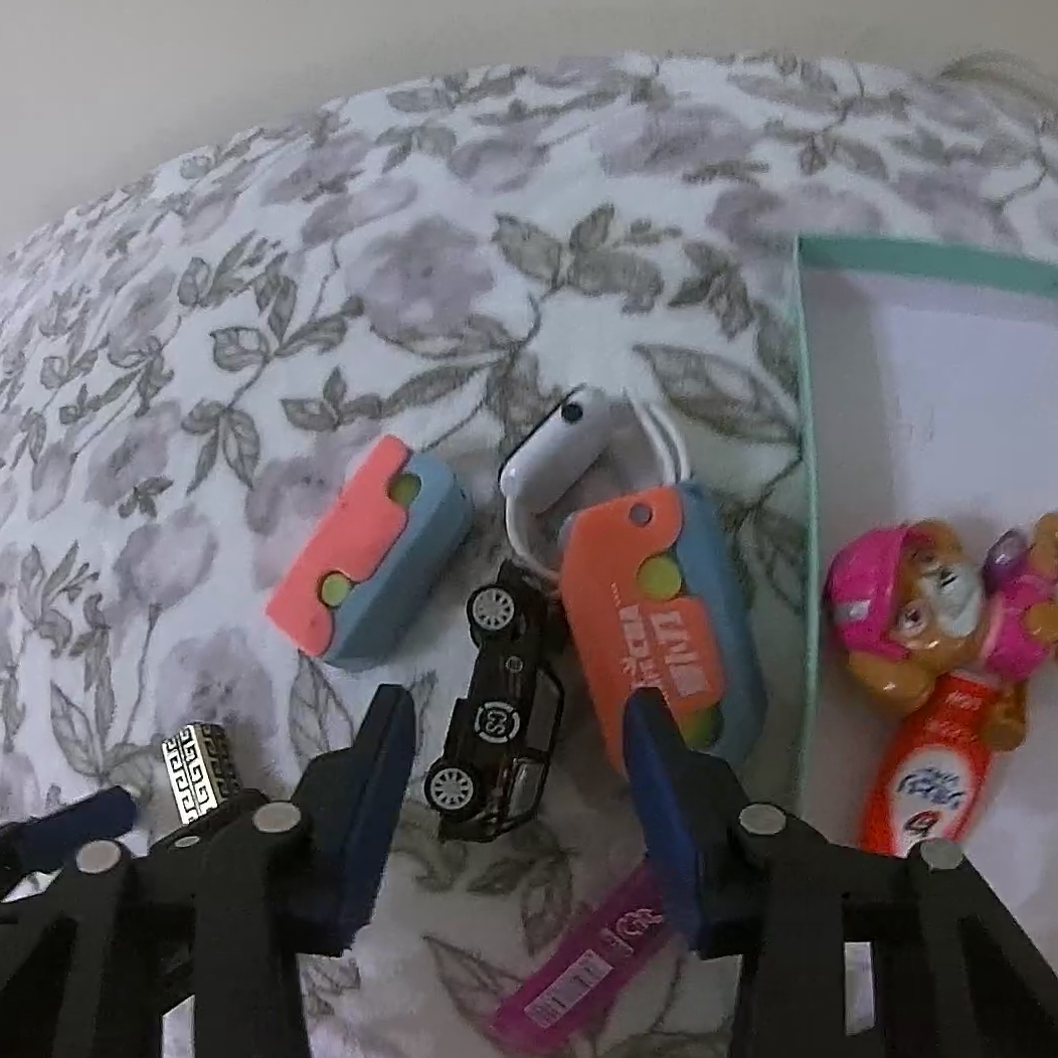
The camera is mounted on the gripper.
In a y-up frame laid over the photo, is the y component of the offset vector from the magenta strip located at <582, 966> toward the black toy car located at <506, 716> positive or negative?
Answer: Positive
If a push sent the coral-and-blue block located at <375, 563> sliding away from the magenta strip located at <582, 966>, which direction would it head from the camera's viewpoint, right or left?
Answer: Left
If the white smartwatch located at <560, 444> and the orange-and-white tube located at <928, 781> are sorted by x with reverse=False, which ends up last, the orange-and-white tube located at <928, 781> or the white smartwatch located at <560, 444>?
Answer: The orange-and-white tube
If the camera panned left, would the pup figurine located at <952, 604>'s distance from the centre of the view grow?
Answer: Yes
